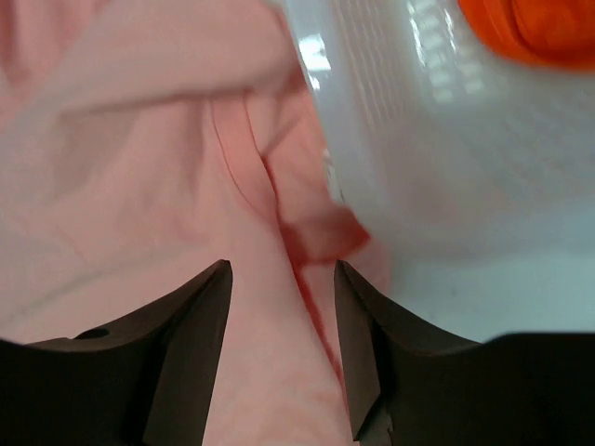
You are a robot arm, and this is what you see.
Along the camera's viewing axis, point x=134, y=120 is 24 cm out.
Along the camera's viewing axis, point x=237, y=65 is 20 cm out.
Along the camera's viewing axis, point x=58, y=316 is 30 cm out.
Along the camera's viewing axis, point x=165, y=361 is 8 cm out.
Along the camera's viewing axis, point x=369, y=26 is 19 cm out.
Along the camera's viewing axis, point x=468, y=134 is 20 cm out.
